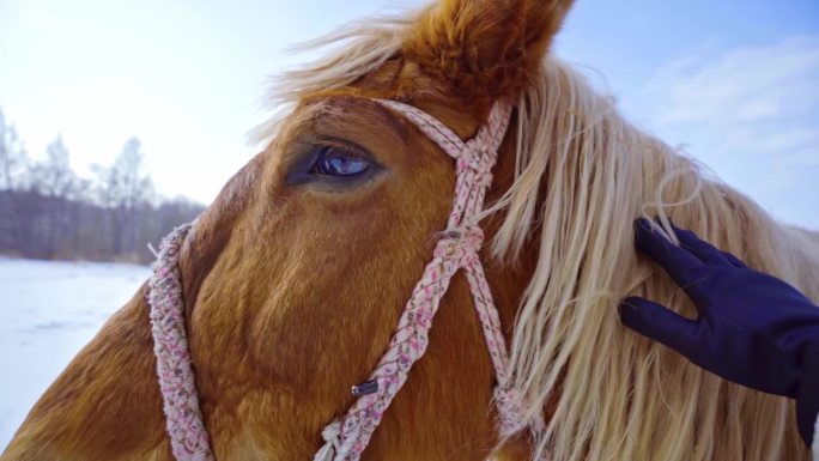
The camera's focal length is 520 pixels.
Query: Which has the lower depth value, the halter knot at pixel <460, 244> or the spot at pixel <715, 310>? Tell me briefly.
Result: The spot at pixel <715, 310>, it seems.
Query: what depth is the spot at pixel <222, 390> at
A rough figure will do. Tell me briefly.
Result: I'd say 436 millimetres.
Query: please estimate depth for the spot at pixel <368, 235>
A rough figure will do. Tell me briefly.
Result: Depth: 430 millimetres.
Query: What's the distance from my viewpoint to the spot at pixel <502, 103>? A rough figure will do. Tell me briefly.
Result: Maybe 468 millimetres.
Query: For the log: distance between the spot at pixel <222, 390> and the halter knot at pixel <460, 244>? A rough figure will do. Tell me briefly.
Result: Estimated: 235 millimetres.
